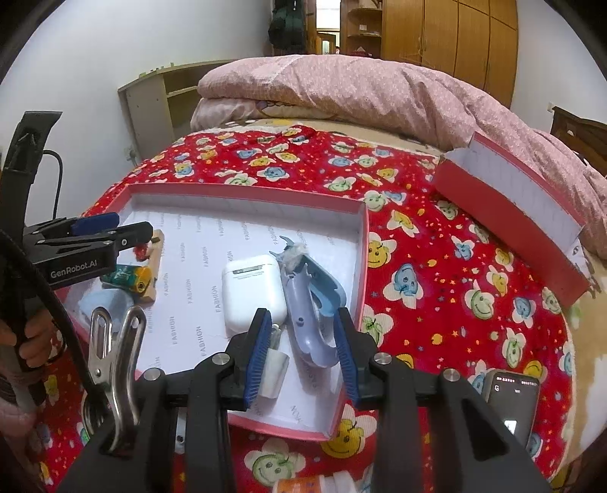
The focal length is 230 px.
Operator: Is the pink quilt @ <360, 95> nearer the camera than pixel <478, 272>, or is it the reverse?
Robot: pixel <478, 272>
Operator: Is the red smiley-print bedspread @ <455, 273> nearer the camera than pixel <371, 404>, or is it the reverse?
Robot: pixel <371, 404>
Operator: Is pixel <150, 131> nearer the camera than pixel <206, 242>, or is it the reverse?
Robot: pixel <206, 242>
Operator: Is pixel <131, 141> nearer the camera than pixel <324, 72>, or is it the reverse?
Robot: pixel <324, 72>
Operator: Distance of pixel <413, 355> from the lens?
Robot: 140 millimeters
Operator: How much distance lies between the pink quilt @ <360, 95> and pixel <150, 131>, point to point?
Robot: 1238 millimeters
